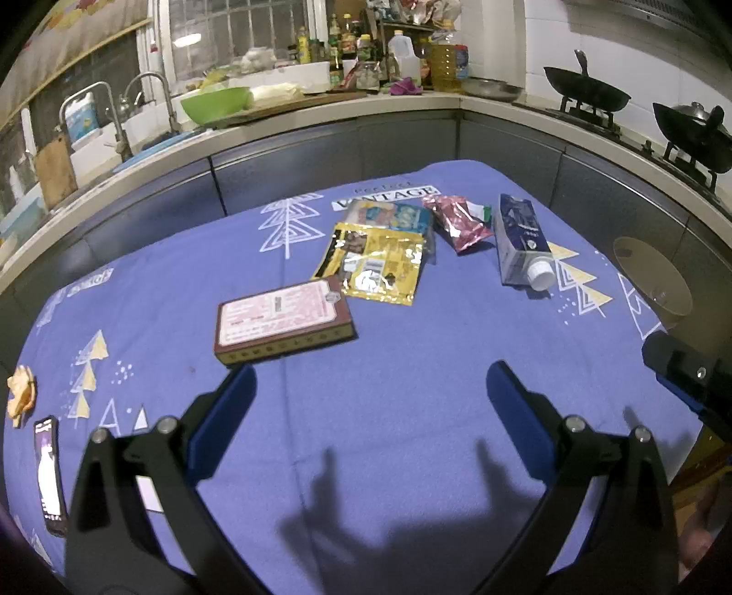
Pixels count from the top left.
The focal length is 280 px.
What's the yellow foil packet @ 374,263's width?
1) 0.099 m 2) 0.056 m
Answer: 1
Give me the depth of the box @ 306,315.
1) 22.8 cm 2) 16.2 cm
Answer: 1
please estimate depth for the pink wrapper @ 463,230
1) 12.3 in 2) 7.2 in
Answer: 1
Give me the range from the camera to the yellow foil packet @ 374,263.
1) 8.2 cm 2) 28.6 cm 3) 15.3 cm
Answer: 2
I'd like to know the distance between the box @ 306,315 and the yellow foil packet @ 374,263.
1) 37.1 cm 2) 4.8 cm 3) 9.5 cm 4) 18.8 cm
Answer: 3
